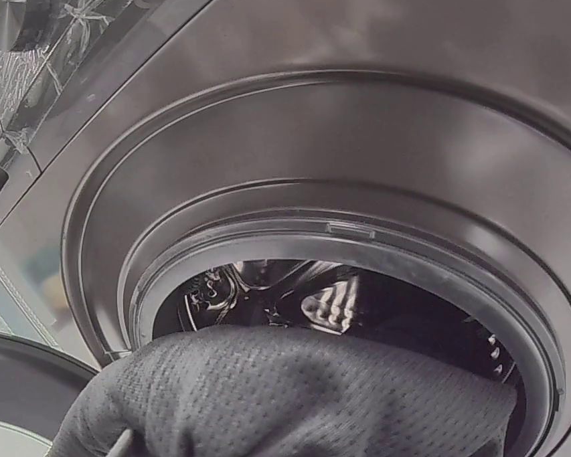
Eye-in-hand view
(1) What distance separates pixel (x=434, y=188) from pixel (x=405, y=1), in centimetres? Leave out the unit.
Solution: 7.4
(2) What's the spatial distance between pixel (x=351, y=209) and pixel (x=452, y=172), in centimetres? Leave out the unit.
Solution: 4.7
(3) Can you tell if pixel (x=124, y=55) is more than 33 cm away from the camera? Answer yes or no.
Solution: no
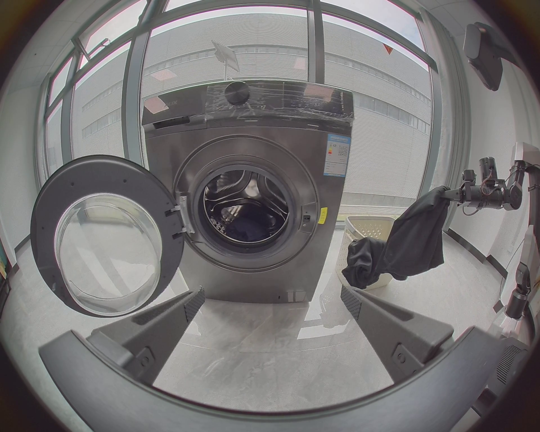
(4) What distance separates pixel (x=388, y=199) from pixel (x=182, y=161), in centimetres? Leave out the unit.
Solution: 179.4
(5) What's the spatial distance between pixel (x=317, y=201) and pixel (x=186, y=230), in centimetres? Leave out the unit.
Solution: 42.2
(6) Can you tell if pixel (x=182, y=161) is more than 60 cm away from the camera? Answer yes or no.
Solution: no
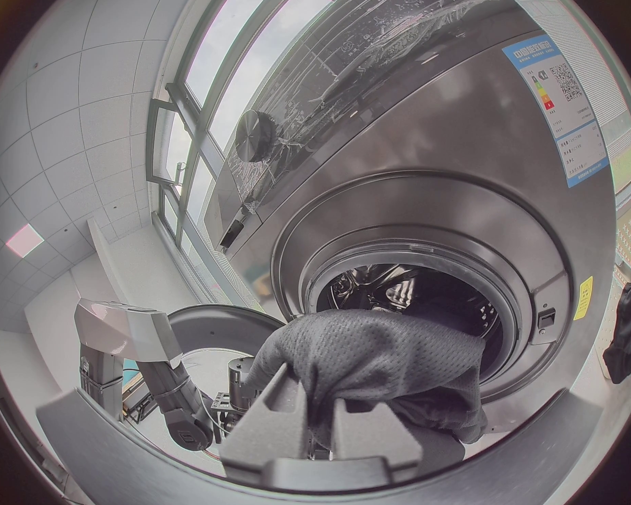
(7) What distance separates pixel (x=315, y=93) from pixel (x=297, y=245), in centimetres? Leave out the unit.
Solution: 17.9
(8) What's the spatial distance between pixel (x=299, y=265) and pixel (x=399, y=122), in centimetres? Leave out the unit.
Solution: 21.7
(9) Can you tell if pixel (x=297, y=245) is more than 31 cm away from the camera? Answer yes or no.
Solution: no
